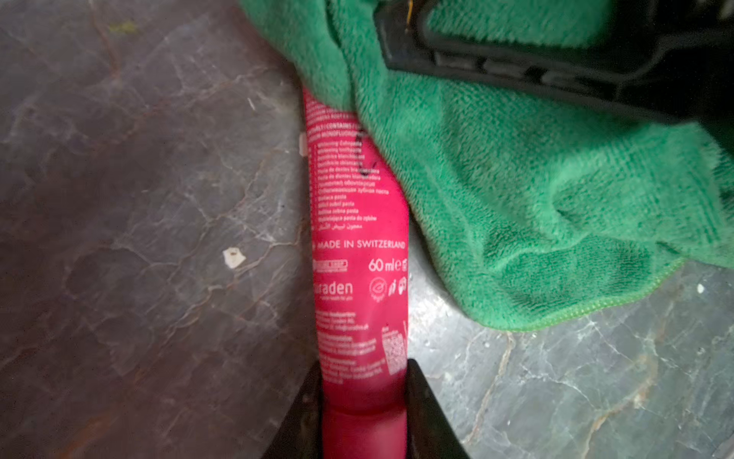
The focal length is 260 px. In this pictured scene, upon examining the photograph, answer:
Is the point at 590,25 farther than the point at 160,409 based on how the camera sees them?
No

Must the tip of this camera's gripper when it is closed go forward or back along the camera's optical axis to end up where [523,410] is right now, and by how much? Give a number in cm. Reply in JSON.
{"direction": "forward", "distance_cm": 2.2}

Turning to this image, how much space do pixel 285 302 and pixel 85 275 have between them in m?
0.066

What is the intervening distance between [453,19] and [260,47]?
0.231 ft

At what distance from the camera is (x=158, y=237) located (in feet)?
0.295

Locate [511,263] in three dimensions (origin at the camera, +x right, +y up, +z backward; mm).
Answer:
(57, -13, -100)

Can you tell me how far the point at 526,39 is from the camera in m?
0.067

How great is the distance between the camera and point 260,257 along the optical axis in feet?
0.316

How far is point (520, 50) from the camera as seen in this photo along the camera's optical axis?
0.067 metres

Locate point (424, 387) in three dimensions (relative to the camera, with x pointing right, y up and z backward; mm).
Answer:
(18, -46, -78)

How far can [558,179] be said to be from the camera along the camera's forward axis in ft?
0.254

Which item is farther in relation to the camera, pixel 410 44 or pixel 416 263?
pixel 416 263

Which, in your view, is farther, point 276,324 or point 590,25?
point 276,324

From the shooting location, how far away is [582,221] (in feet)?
0.284

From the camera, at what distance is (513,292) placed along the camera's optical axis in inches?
4.00

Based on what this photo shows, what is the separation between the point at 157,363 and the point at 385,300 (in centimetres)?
8.2

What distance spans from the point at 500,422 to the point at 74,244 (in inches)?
6.97

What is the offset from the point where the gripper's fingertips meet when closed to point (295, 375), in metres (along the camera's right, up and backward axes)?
(-0.027, -0.002, -0.003)

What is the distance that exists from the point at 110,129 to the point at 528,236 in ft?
0.494

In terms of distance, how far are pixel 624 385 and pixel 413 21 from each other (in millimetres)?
182

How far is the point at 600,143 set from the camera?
71 millimetres

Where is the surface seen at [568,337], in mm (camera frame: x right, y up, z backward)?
(97, -49, -122)

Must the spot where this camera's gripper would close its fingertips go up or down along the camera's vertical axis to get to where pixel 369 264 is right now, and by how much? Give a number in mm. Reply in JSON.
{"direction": "up", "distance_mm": 40}

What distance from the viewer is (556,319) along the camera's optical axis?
107 mm

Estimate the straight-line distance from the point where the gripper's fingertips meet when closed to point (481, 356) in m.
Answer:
0.054
